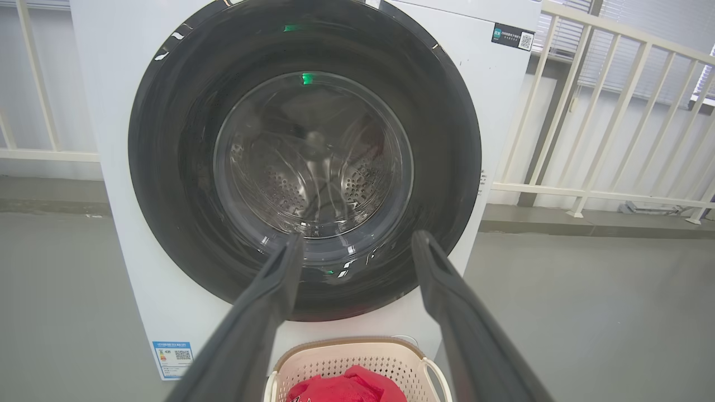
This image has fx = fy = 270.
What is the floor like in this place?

The floor is smooth, plain and grey.

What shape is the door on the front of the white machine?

The door is round.

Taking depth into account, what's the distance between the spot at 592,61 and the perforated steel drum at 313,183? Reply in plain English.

The straight-line distance between the spot at 592,61 and the perforated steel drum at 313,183 is 67.7 inches.

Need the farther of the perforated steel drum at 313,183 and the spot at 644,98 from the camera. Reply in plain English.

In terms of distance to the camera, between the perforated steel drum at 313,183 and the spot at 644,98 the larger belongs to the spot at 644,98.

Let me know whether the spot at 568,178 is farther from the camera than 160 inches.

No.

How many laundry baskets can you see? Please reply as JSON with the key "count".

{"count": 1}

